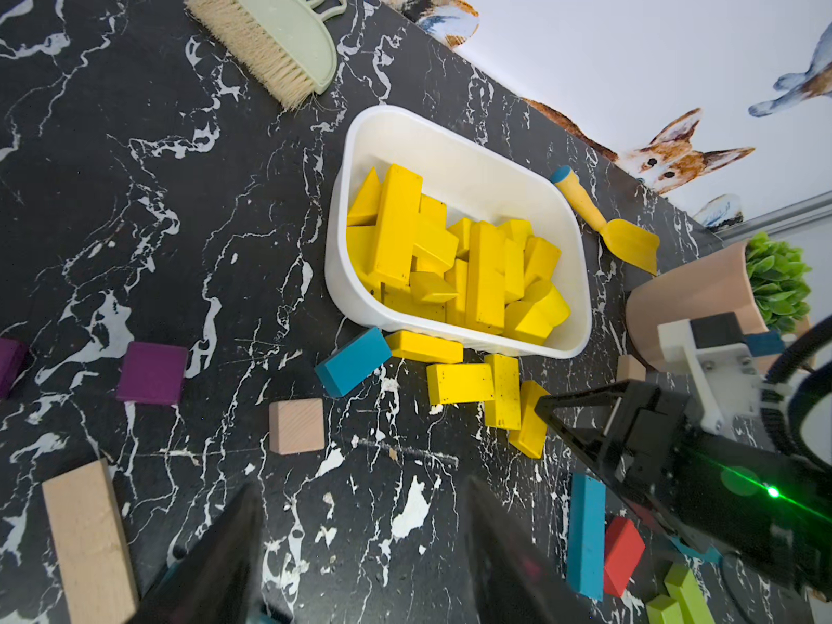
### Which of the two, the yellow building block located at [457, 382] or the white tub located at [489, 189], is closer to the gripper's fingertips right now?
The yellow building block.

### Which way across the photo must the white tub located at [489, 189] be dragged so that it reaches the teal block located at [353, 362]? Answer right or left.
Left.

